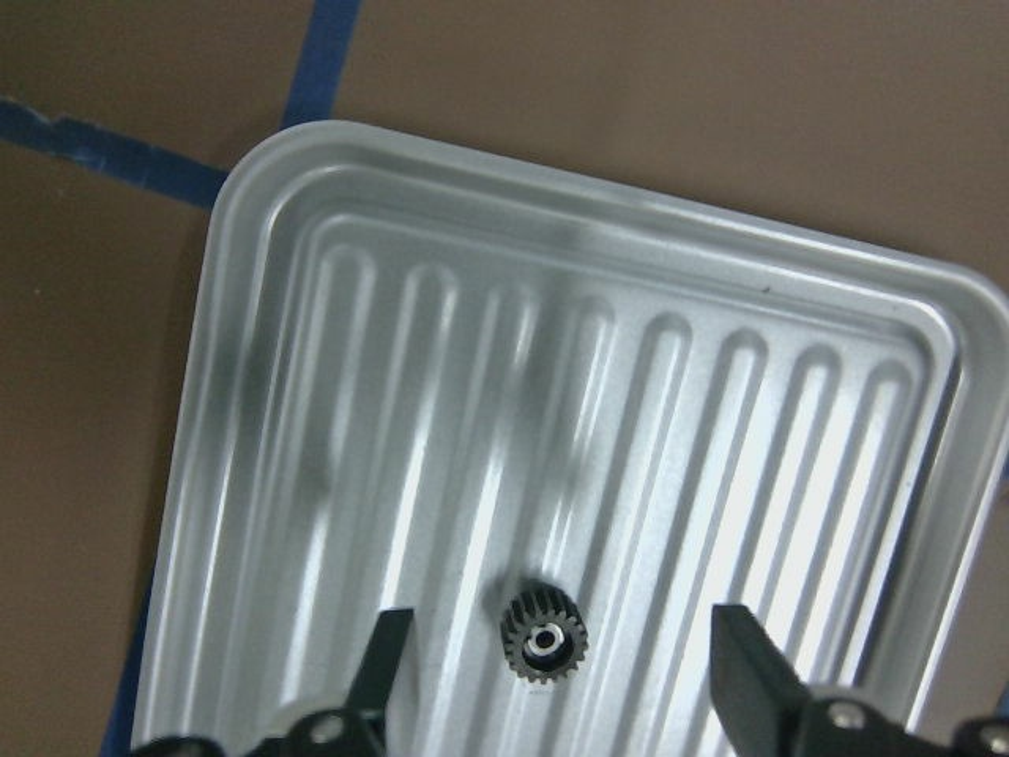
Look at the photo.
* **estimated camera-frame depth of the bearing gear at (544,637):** 18.7 centimeters.
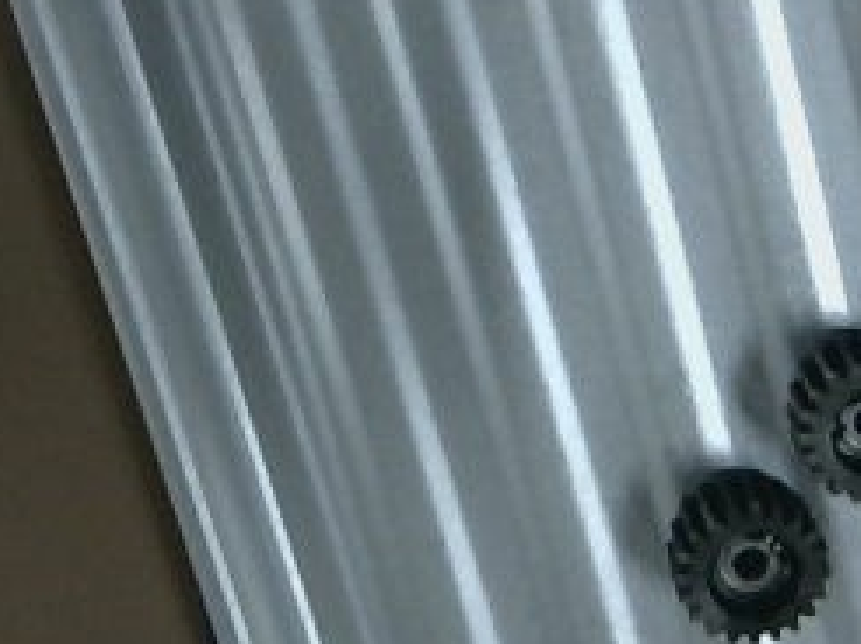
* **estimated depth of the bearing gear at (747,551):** 22.6 centimeters.
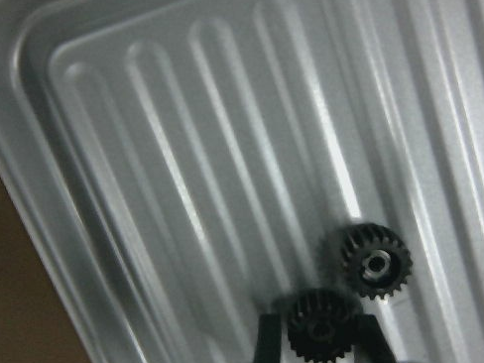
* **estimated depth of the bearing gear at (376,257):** 14.3 centimeters.
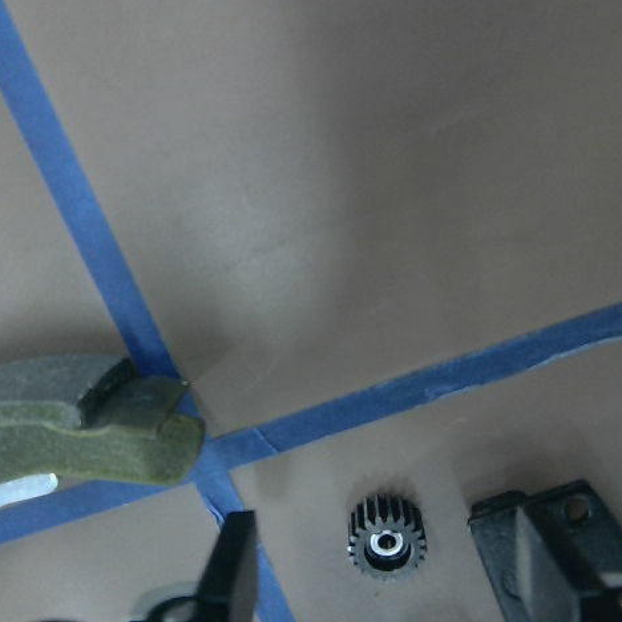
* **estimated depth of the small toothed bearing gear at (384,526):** 17.1 centimeters.
